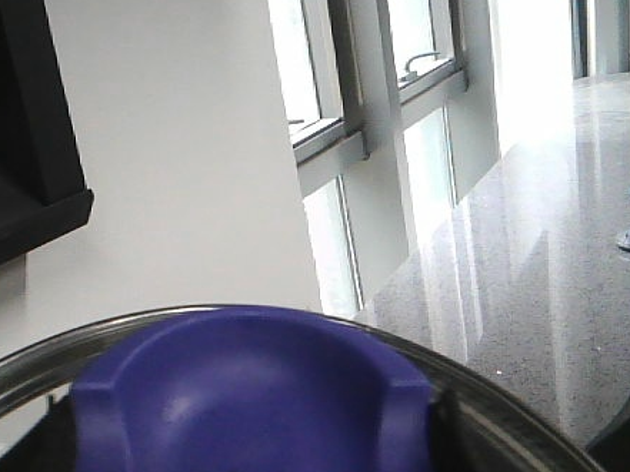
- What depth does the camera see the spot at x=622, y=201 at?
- Estimated at 47.6 inches.
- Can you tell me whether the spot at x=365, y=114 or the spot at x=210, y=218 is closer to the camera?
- That would be the spot at x=210, y=218.
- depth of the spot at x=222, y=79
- The spot at x=222, y=79 sits about 26.2 inches away.
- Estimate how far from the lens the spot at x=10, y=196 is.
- Estimated at 16.4 inches.
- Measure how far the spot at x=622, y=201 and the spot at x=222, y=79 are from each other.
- About 31.7 inches.
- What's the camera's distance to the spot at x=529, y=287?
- The depth is 37.6 inches.
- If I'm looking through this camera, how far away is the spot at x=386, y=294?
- I'd estimate 39.5 inches.
